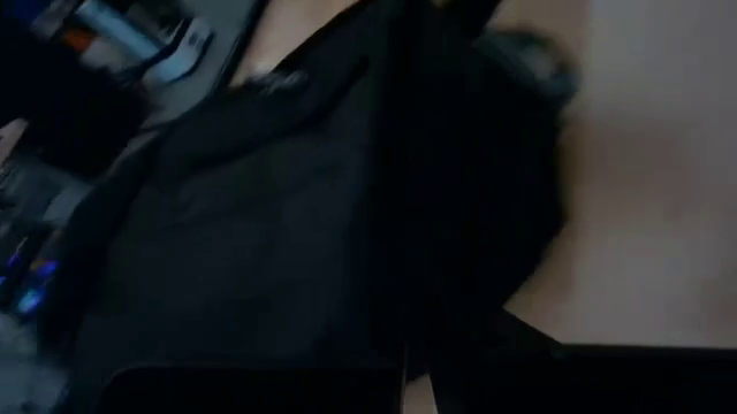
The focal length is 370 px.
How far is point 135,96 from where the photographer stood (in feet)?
9.975

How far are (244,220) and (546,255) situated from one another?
0.707 ft

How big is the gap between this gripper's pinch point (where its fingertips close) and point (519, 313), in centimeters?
14.7

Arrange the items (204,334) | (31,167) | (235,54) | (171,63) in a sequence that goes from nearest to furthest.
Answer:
(204,334) < (235,54) < (31,167) < (171,63)

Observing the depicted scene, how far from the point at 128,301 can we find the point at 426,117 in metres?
0.282

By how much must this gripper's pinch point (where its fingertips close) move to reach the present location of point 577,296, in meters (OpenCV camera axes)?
(0.108, 0.031, 0.103)

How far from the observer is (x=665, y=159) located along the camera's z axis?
218 mm

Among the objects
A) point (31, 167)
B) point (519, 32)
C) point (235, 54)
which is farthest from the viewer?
point (31, 167)

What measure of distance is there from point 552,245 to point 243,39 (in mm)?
569

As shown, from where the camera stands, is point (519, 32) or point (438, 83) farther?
point (519, 32)

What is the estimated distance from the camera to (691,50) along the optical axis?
235 millimetres

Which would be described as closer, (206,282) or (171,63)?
(206,282)

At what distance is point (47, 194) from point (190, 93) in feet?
3.979

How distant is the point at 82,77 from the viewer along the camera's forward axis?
2718 millimetres

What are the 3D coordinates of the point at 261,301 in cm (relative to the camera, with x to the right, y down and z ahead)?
(-7.1, 6.0, 24.1)

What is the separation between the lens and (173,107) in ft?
9.912

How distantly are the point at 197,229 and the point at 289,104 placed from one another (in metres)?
0.131

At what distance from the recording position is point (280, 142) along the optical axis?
0.306 m

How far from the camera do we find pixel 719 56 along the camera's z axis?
8.89 inches

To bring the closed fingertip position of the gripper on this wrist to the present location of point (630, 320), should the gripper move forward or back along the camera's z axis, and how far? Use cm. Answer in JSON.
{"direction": "forward", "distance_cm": 8.5}

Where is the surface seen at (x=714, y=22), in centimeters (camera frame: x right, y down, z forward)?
(21.8, -11.9, 23.6)

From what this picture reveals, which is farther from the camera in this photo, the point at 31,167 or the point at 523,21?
the point at 31,167

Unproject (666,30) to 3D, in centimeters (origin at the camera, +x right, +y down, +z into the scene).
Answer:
(19.9, -12.1, 25.0)

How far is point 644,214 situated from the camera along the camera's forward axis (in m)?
0.212

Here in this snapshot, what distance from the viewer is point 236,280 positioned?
26.3 cm

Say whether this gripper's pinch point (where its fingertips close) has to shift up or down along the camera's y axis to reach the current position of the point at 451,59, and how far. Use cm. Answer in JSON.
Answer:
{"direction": "up", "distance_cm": 12.4}

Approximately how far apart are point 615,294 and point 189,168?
345 mm
